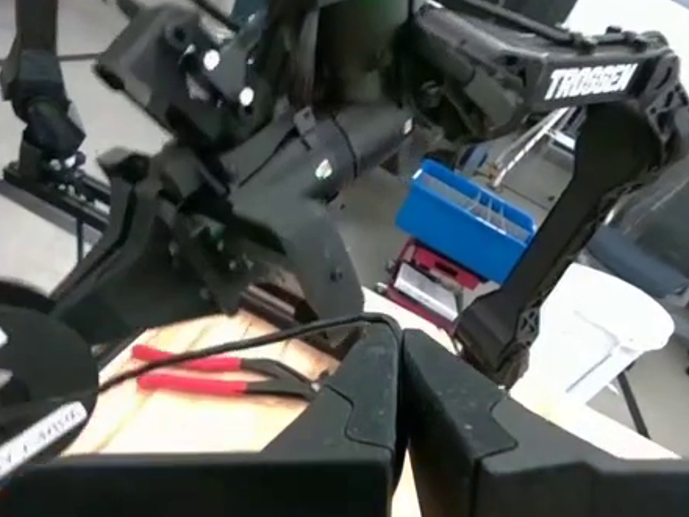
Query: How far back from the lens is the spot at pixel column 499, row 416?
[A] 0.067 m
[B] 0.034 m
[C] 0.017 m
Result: [A] 0.067 m
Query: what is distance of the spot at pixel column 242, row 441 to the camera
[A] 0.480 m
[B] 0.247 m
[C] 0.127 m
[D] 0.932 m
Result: [A] 0.480 m
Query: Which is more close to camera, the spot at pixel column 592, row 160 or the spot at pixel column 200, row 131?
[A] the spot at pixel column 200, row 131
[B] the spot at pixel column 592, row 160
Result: [A] the spot at pixel column 200, row 131
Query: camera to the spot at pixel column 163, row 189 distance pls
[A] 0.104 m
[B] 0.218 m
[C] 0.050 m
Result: [B] 0.218 m
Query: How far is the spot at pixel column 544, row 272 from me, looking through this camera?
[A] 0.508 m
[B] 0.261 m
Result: [A] 0.508 m
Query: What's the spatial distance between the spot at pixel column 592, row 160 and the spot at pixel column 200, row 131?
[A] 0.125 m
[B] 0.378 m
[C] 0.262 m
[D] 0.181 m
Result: [B] 0.378 m
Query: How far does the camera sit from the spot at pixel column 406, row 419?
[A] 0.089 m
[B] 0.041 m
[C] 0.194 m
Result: [A] 0.089 m
